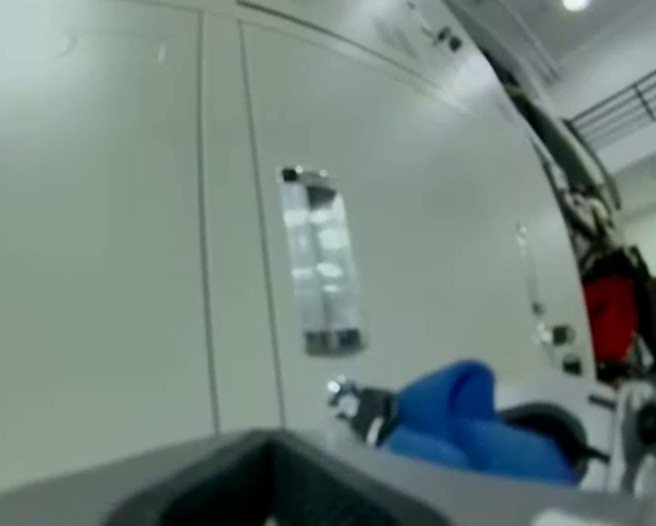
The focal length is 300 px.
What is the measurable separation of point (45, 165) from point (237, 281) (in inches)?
4.28

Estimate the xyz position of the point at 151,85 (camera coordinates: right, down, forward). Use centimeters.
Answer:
(-9.6, -10.5, 14.1)

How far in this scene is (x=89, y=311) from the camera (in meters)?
0.096

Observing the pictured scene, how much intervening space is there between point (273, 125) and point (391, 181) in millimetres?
96

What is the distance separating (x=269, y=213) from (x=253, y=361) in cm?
7.7

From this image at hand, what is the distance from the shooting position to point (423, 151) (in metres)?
0.268

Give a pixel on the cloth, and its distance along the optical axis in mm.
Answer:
[475,417], 124 mm

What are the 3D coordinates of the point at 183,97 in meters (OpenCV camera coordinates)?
(-0.080, -0.099, 0.150)

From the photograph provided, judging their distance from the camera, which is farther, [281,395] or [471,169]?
[471,169]

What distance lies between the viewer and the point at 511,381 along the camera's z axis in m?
0.251

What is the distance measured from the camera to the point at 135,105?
0.432 feet

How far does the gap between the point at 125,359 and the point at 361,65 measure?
0.306 metres

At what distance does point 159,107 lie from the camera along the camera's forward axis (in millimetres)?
139

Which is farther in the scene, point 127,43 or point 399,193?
point 399,193

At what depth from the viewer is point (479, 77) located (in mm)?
507

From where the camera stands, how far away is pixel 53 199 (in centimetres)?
9.7

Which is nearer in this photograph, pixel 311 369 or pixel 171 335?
pixel 171 335

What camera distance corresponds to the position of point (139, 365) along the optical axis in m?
0.102
